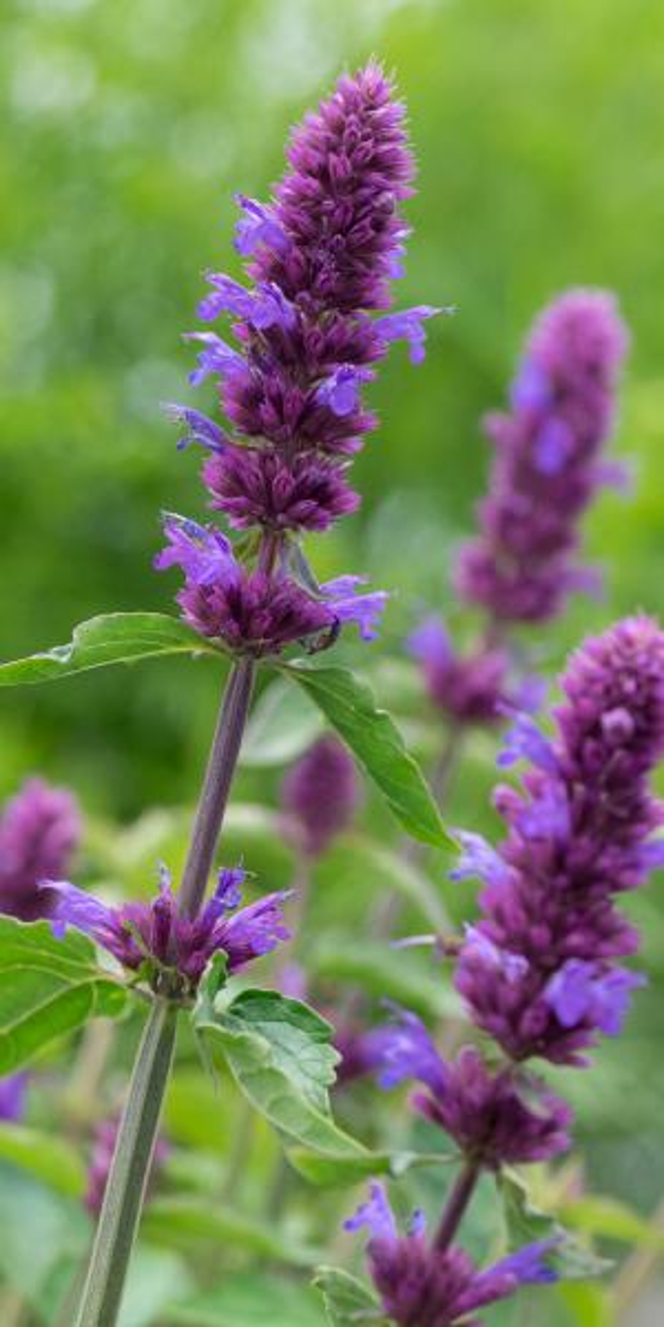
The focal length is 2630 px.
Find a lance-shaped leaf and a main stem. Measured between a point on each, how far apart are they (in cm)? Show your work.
Lance-shaped leaf: at (277, 1060), depth ≈ 37.6 cm
Main stem: at (162, 1031), depth ≈ 39.8 cm
Difference across the image ≈ 1.8 cm
Depth difference = 39.8 - 37.6 = 2.2 cm
Total distance = sqrt(difference across the image^2 + depth difference^2) = sqrt(1.8^2 + 2.2^2) = 2.8 cm
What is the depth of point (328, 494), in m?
0.409
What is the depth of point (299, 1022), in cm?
38.6
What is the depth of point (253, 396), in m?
0.408
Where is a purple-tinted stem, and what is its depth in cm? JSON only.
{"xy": [215, 786], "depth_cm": 39.7}
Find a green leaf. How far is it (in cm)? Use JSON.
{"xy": [375, 746], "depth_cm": 40.1}
